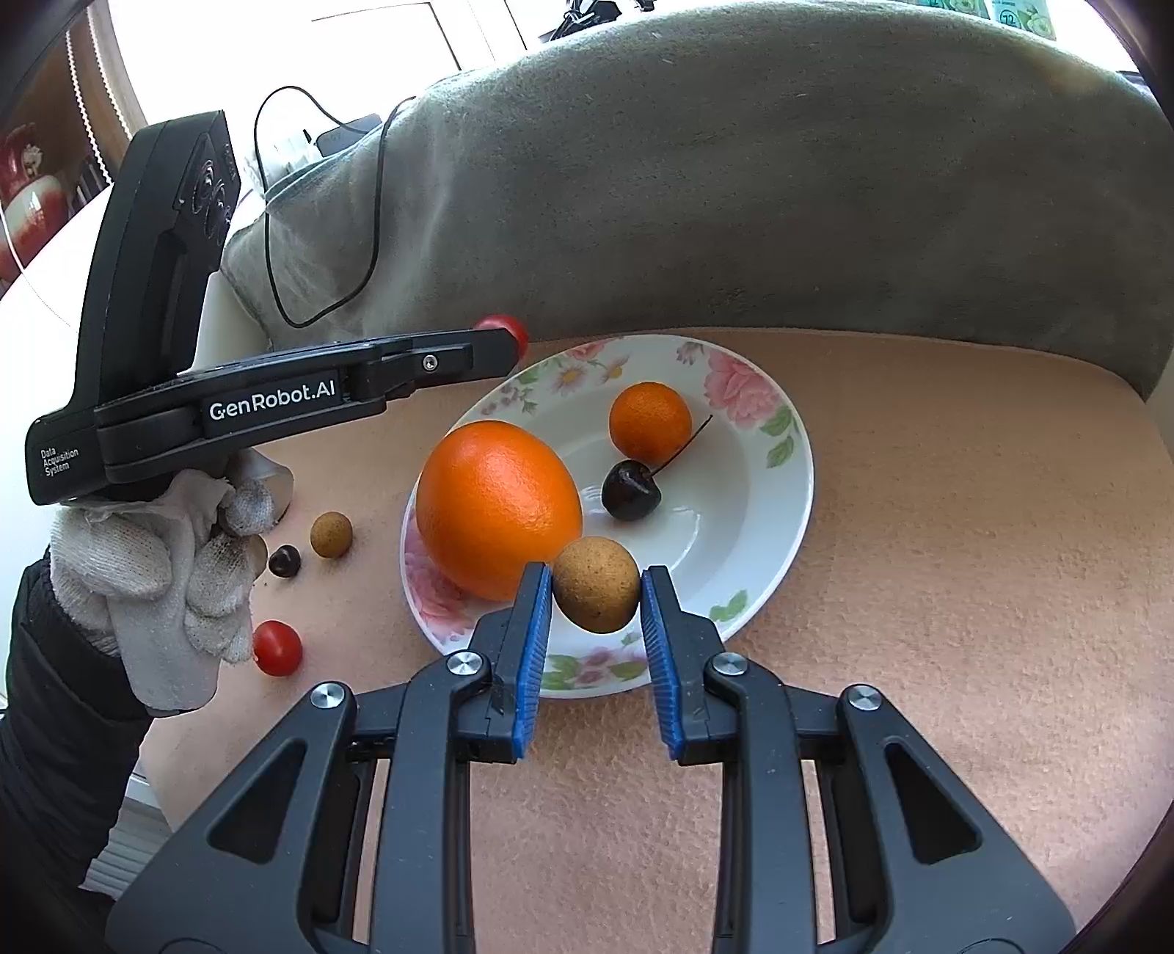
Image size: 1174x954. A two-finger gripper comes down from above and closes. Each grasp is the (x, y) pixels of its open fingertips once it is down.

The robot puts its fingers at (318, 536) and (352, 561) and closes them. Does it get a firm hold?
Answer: Yes

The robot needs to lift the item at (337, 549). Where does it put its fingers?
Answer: [[313, 573], [367, 511]]

